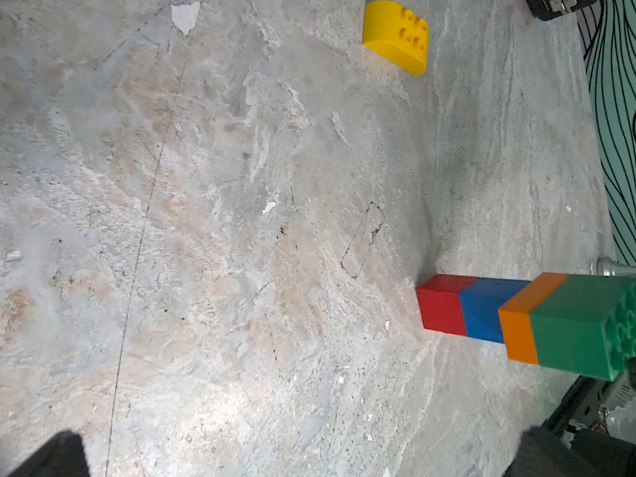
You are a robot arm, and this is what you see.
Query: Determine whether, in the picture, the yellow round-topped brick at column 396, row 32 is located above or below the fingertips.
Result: Above.
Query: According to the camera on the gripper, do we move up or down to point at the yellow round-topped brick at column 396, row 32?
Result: Up.
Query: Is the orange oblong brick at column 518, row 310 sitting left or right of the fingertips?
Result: Right.
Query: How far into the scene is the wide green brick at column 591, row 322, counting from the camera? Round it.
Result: 24 cm.
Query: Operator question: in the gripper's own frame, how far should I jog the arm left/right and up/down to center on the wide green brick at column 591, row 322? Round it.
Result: 16 cm right / 8 cm down.
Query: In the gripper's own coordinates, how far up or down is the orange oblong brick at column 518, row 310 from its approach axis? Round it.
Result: 9 cm down.
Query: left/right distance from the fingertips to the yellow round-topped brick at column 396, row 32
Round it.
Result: 7 cm right.
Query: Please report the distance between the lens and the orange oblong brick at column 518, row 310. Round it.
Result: 27 cm.
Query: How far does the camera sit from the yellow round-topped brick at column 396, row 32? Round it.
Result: 33 cm.
